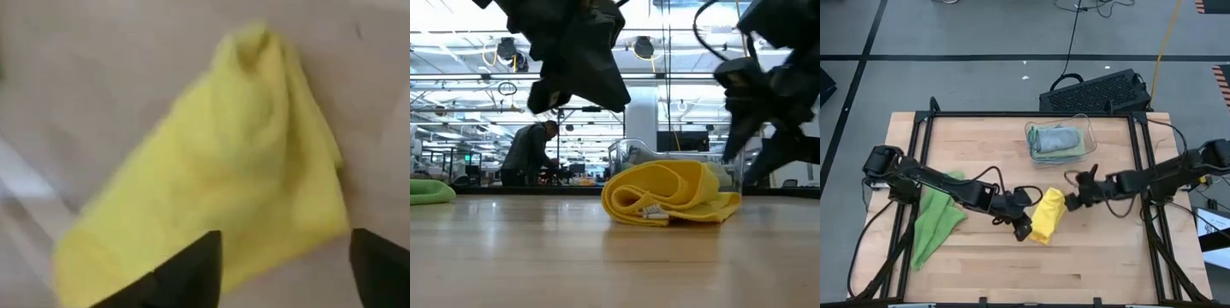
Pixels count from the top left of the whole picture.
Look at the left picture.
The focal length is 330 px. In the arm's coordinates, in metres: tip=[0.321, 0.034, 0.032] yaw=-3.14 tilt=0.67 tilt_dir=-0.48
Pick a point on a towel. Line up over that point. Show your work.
Towel: pixel (233, 174)
Going straight down, the gripper lands at: (329, 225)
Error right in the image ≈ -0.036 m
Error up in the image ≈ 0.021 m
Image right, in the arm's axes = (cos(yaw), sin(yaw)) = (cos(-3.14), sin(-3.14)) = (-1.000, -0.002)
Image up, in the arm's axes = (-sin(yaw), cos(yaw)) = (0.002, -1.000)
Move = error right × image right + error up × image up = -0.036 × (-1.000, -0.002) + 0.021 × (0.002, -1.000) = (0.036, -0.021) m
Target = tip + move = (0.321, 0.034) + (0.036, -0.021) = (0.357, 0.013) m
Distance to move = √(0.036² + (-0.021)²) = 0.042 m
Lined up before the move (within 0.02 m)? 0.042 ≥ 0.02, so no
